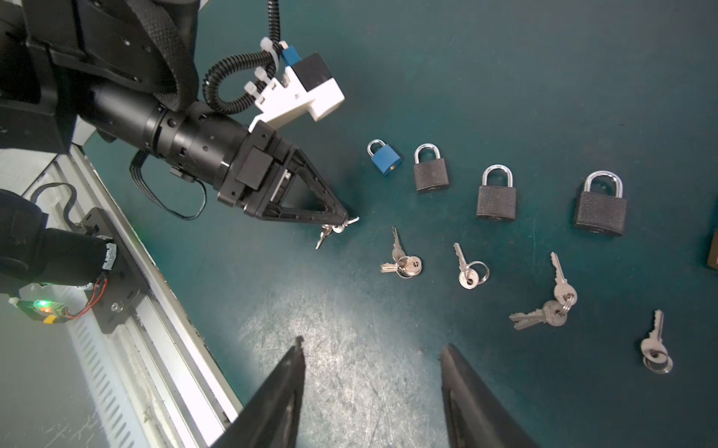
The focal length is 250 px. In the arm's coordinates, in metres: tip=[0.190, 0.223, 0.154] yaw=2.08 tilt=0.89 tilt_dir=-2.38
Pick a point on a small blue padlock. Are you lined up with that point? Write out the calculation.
Small blue padlock: at (385, 157)
Going straight down, the gripper lands at: (416, 339)
Error right in the image ~ -0.020 m
Error up in the image ~ 0.168 m
Image right, in the arm's axes = (cos(yaw), sin(yaw)) = (cos(2.08), sin(2.08)) = (-0.487, 0.873)
Image up, in the arm's axes = (-sin(yaw), cos(yaw)) = (-0.873, -0.487)
Move = error right * image right + error up * image up = -0.020 * (-0.487, 0.873) + 0.168 * (-0.873, -0.487) = (-0.137, -0.099) m
New position = tip + move = (0.190, 0.223) + (-0.137, -0.099) = (0.053, 0.124) m
Length of the move = sqrt((-0.137)**2 + (-0.099)**2) = 0.169 m
Lined up (within 0.02 m)? 0.169 >= 0.02, so no
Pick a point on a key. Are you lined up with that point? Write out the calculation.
Key: at (564, 293)
Going straight down, the gripper lands at: (416, 339)
Error right in the image ~ 0.119 m
Error up in the image ~ 0.032 m
Image right, in the arm's axes = (cos(yaw), sin(yaw)) = (cos(2.08), sin(2.08)) = (-0.487, 0.873)
Image up, in the arm's axes = (-sin(yaw), cos(yaw)) = (-0.873, -0.487)
Move = error right * image right + error up * image up = 0.119 * (-0.487, 0.873) + 0.032 * (-0.873, -0.487) = (-0.086, 0.088) m
New position = tip + move = (0.190, 0.223) + (-0.086, 0.088) = (0.104, 0.311) m
Length of the move = sqrt((-0.086)**2 + 0.088**2) = 0.123 m
Lined up (within 0.02 m)? 0.123 >= 0.02, so no
